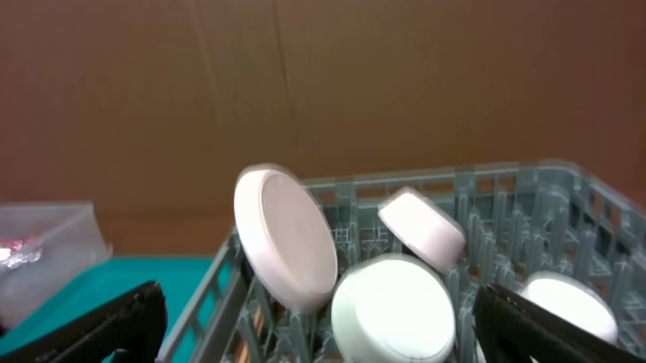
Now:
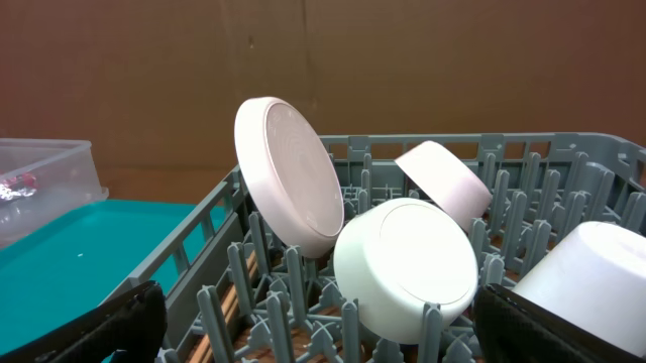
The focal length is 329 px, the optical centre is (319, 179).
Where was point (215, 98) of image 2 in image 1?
[207, 150]
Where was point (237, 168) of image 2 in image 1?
[236, 232]
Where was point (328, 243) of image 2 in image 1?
[324, 299]
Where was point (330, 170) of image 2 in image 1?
[322, 226]
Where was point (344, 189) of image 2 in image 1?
[335, 232]
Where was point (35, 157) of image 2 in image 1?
[39, 222]
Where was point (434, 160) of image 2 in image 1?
[413, 212]
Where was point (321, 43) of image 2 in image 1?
[302, 95]
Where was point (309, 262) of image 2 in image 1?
[309, 316]
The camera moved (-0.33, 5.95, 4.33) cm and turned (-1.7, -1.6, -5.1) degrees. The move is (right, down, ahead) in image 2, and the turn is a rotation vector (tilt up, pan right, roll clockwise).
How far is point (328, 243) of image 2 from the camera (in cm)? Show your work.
Match in image 1: (324, 299)
Lens distortion: small
With the camera's turn undone = (324, 299) rotated by (1.7, 1.6, 5.1) degrees = (323, 288)
Disparity in y = 288 - 243 = 45 px
Pixels from centre = 288 - 179 = 109 px
Depth = (focal length * move down - pixels from centre * move ahead) / disparity = (329 * 5.95 - 109 * 4.33) / 45 = (1957.55 - 471.97) / 45 = 1485.58 / 45 = 33.0 cm
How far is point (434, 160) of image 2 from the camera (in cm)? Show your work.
Match in image 1: (413, 212)
Lens distortion: small
With the camera's turn undone = (413, 212) rotated by (1.7, 1.6, 5.1) degrees = (420, 211)
Disparity in y = 211 - 160 = 51 px
Pixels from centre = 211 - 179 = 32 px
Depth = (focal length * move down - pixels from centre * move ahead) / disparity = (329 * 5.95 - 32 * 4.33) / 51 = (1957.55 - 138.56) / 51 = 1818.99 / 51 = 35.7 cm
